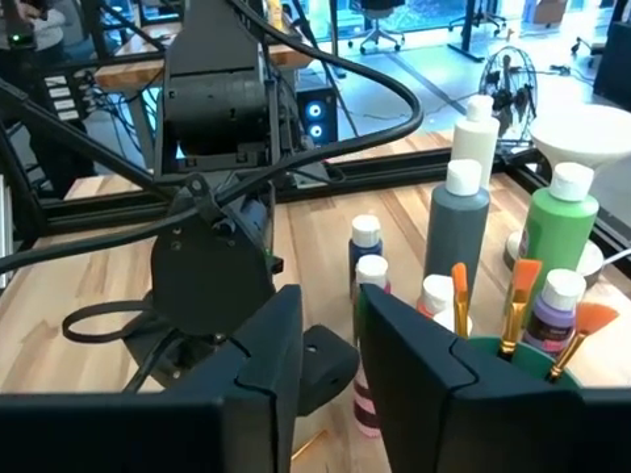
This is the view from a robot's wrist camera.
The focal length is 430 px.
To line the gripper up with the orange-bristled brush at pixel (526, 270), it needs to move one hundred twenty-three millimetres right.
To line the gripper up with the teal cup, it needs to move one hundred thirty-two millimetres right.
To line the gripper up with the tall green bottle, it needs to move two hundred six millimetres right.
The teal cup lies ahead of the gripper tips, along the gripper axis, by one hundred twenty millimetres.
